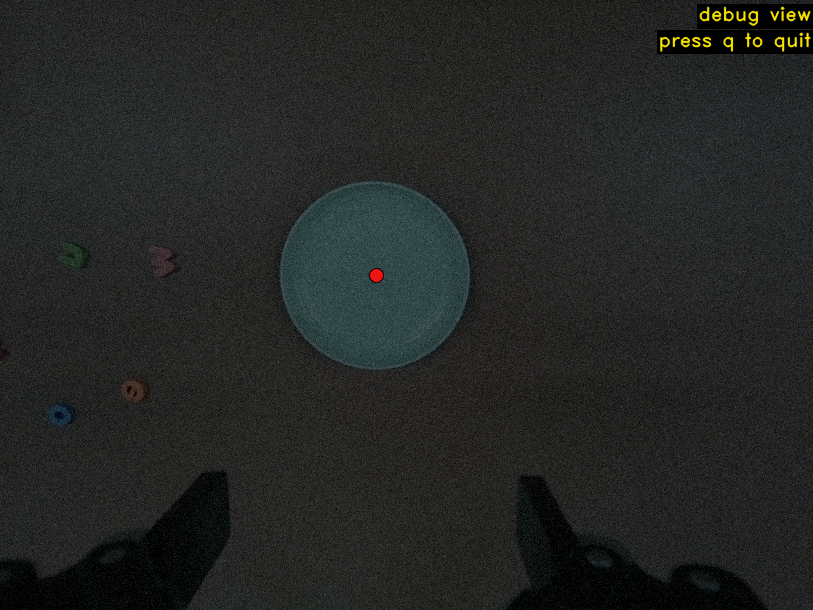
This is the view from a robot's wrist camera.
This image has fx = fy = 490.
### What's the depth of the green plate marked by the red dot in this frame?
about 53.3 cm

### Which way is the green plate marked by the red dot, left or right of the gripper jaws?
left

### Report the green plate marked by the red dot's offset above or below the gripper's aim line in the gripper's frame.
up: 5.1 cm

